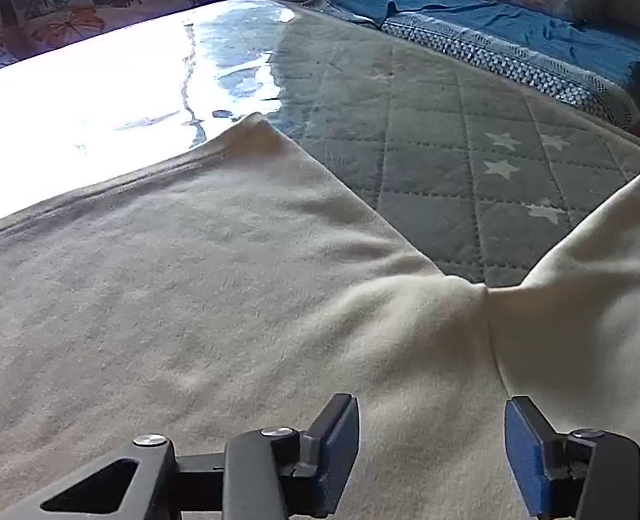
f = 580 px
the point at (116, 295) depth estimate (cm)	23.5
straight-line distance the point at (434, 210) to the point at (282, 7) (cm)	42.6
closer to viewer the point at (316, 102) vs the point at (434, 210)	point at (434, 210)
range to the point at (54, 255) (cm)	25.7
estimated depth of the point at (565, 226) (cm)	27.2
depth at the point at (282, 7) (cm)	60.7
